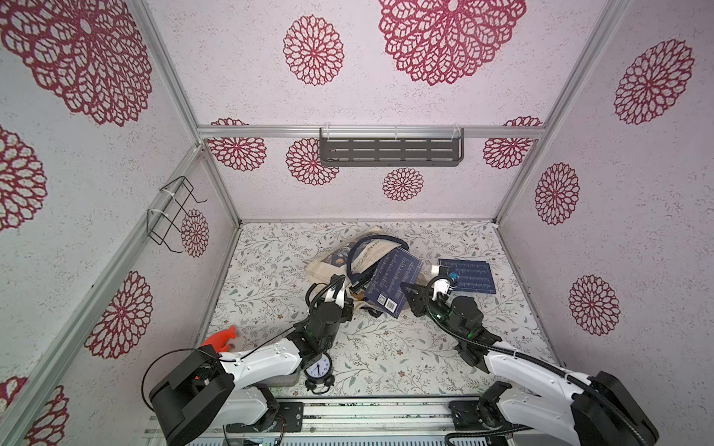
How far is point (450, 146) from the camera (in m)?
0.951
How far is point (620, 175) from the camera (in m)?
0.709
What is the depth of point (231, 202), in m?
1.188
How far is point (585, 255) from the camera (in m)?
0.817
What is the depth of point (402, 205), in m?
1.241
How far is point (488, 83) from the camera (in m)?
0.842
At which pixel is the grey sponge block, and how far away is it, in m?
(284, 381), 0.783 m
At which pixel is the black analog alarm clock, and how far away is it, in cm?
(318, 376), 80.1 cm
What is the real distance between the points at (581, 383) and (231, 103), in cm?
111.6
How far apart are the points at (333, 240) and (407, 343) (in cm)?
51.3
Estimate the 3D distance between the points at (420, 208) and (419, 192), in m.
0.080
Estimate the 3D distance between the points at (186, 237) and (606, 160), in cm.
127.0
